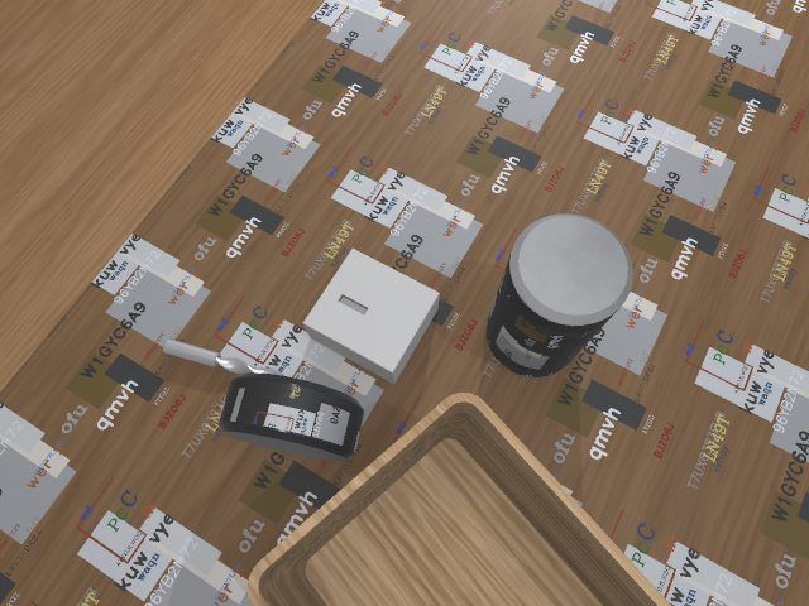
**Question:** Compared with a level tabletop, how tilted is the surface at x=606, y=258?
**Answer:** about 0 degrees

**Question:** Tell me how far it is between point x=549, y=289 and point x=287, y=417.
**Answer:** about 158 millimetres

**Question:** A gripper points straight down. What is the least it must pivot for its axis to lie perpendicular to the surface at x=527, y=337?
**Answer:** about 90 degrees

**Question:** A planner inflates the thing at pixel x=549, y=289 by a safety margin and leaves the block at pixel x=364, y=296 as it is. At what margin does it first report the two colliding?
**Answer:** about 37 millimetres

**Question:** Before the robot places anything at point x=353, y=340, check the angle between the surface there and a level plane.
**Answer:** about 1 degree

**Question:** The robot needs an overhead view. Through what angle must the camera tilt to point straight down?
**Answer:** about 21 degrees

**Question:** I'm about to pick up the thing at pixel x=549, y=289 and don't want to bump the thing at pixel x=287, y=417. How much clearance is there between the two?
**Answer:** about 99 millimetres

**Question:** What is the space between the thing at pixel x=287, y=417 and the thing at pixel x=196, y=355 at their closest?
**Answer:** about 12 millimetres

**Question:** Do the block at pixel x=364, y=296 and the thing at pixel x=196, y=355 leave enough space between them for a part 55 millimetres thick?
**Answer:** no

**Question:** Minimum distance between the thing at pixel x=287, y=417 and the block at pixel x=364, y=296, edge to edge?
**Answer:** about 29 millimetres

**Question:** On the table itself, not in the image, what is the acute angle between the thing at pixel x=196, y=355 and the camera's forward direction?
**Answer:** about 72 degrees

